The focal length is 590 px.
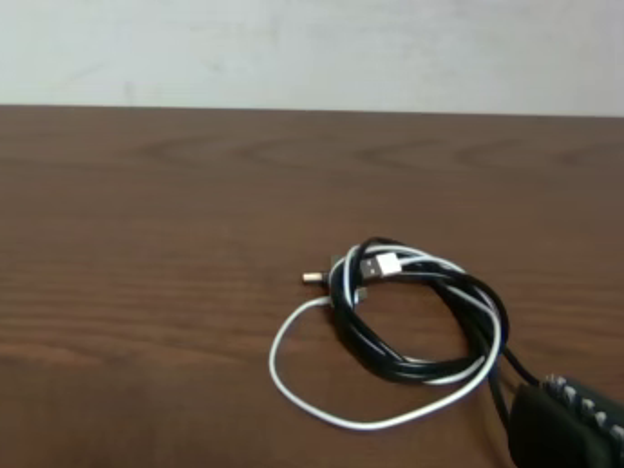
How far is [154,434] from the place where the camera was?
10.97 inches

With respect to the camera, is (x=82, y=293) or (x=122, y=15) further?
(x=122, y=15)

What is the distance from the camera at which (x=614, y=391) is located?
33.9cm

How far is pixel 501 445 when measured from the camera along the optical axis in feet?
0.982

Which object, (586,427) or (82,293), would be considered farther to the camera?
(82,293)

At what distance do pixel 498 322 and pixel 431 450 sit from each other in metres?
0.087

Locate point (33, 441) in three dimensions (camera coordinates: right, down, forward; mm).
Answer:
(-130, 97, 266)

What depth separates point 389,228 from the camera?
452 millimetres

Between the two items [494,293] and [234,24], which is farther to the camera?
[234,24]

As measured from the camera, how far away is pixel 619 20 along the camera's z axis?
628 mm

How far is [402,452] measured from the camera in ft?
0.947

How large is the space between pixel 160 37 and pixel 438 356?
0.406 m

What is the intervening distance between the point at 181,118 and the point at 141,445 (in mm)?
379

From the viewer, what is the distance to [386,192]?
0.497 meters

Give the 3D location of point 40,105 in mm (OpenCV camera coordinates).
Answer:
(-279, -132, 573)

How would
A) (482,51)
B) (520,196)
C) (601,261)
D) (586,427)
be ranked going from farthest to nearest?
1. (482,51)
2. (520,196)
3. (601,261)
4. (586,427)

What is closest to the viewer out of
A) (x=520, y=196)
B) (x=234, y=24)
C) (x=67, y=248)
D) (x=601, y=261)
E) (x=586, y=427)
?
(x=586, y=427)

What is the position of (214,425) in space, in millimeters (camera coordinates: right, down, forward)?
(-48, 93, 287)

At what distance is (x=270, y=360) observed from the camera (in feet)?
1.066

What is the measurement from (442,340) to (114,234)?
0.231m

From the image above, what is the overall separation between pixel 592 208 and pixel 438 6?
244mm

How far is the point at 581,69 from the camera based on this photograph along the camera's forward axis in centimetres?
65.3

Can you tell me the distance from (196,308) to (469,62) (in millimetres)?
425
